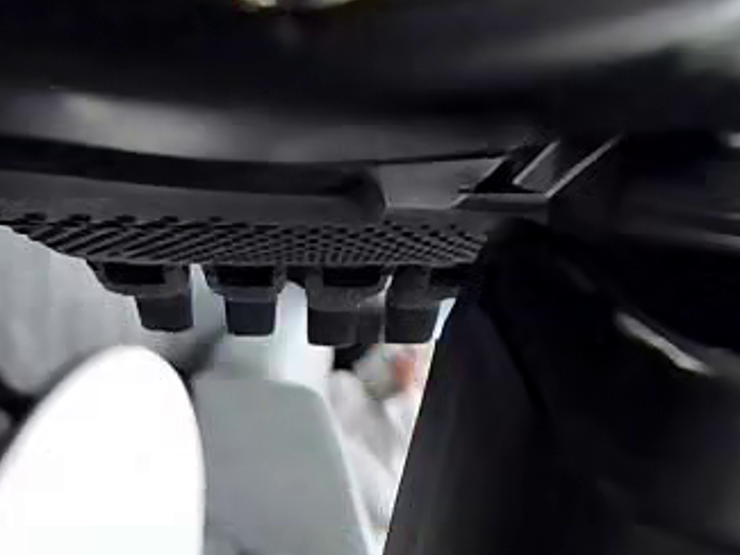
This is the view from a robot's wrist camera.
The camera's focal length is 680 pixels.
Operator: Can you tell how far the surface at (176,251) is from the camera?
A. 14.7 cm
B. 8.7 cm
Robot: B. 8.7 cm
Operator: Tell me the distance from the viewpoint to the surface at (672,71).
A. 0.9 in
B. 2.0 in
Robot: B. 2.0 in
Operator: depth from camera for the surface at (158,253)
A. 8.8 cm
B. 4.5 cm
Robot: A. 8.8 cm
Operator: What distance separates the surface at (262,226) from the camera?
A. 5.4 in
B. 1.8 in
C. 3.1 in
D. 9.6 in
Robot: C. 3.1 in
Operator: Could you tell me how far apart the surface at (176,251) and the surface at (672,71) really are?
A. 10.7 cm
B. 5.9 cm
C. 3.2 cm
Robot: B. 5.9 cm
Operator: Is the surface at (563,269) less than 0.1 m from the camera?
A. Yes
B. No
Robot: A. Yes
